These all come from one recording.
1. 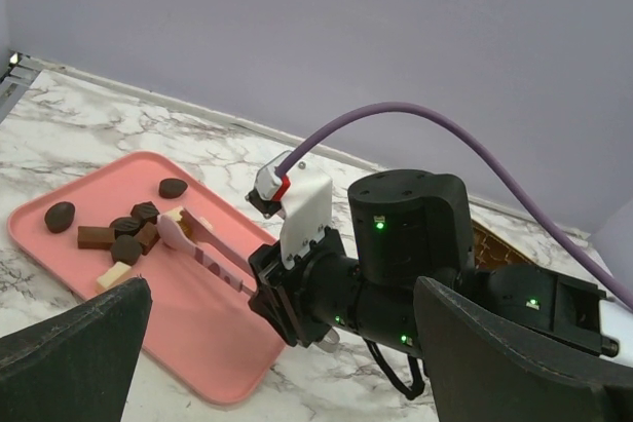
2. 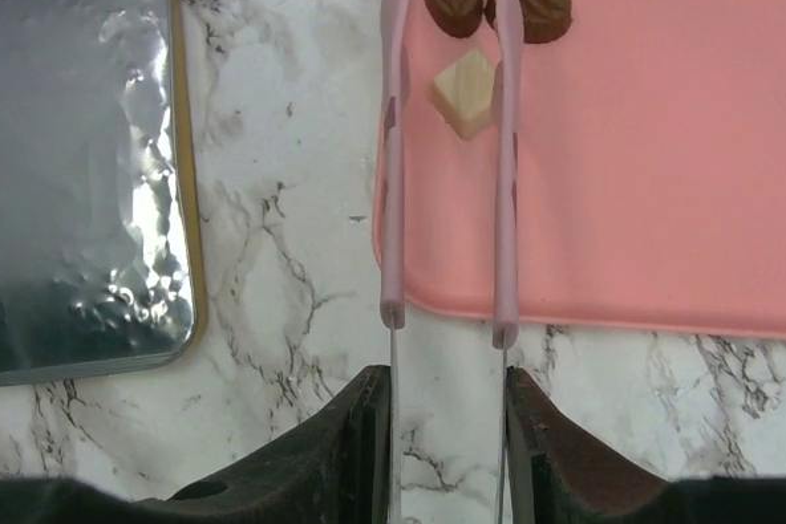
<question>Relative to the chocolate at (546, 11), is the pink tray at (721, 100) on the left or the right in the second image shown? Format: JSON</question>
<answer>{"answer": "right"}</answer>
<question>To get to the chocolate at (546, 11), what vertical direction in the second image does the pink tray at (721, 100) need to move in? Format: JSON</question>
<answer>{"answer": "up"}</answer>
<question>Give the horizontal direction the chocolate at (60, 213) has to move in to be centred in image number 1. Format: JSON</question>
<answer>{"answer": "right"}</answer>
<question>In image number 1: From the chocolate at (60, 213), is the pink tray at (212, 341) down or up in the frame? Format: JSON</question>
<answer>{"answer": "down"}</answer>
